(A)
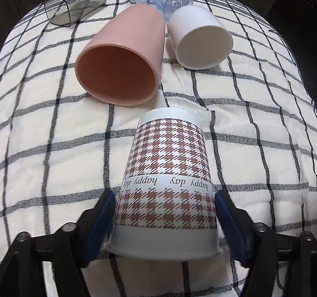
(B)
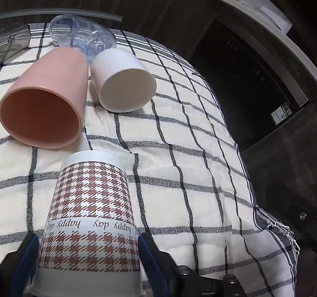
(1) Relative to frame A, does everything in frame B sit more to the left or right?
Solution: left
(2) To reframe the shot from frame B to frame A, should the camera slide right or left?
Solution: left
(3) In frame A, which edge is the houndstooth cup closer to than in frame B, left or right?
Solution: right
